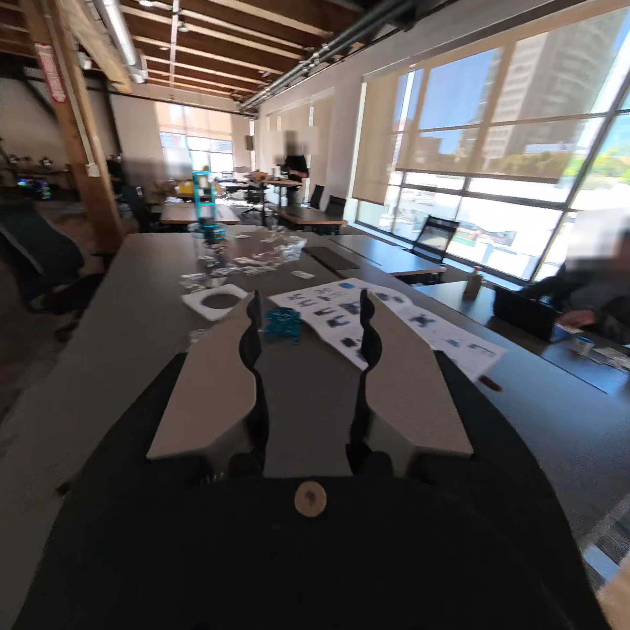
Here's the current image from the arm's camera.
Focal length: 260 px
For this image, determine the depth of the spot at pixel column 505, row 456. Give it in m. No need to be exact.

About 0.06 m.

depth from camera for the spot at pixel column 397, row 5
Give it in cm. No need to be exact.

About 295 cm.

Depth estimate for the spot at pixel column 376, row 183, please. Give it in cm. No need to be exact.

About 494 cm.

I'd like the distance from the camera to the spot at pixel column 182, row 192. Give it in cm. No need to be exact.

About 402 cm.

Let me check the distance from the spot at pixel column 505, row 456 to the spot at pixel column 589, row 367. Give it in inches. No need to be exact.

About 65 in.

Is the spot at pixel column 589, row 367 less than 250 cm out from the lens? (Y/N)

Y.

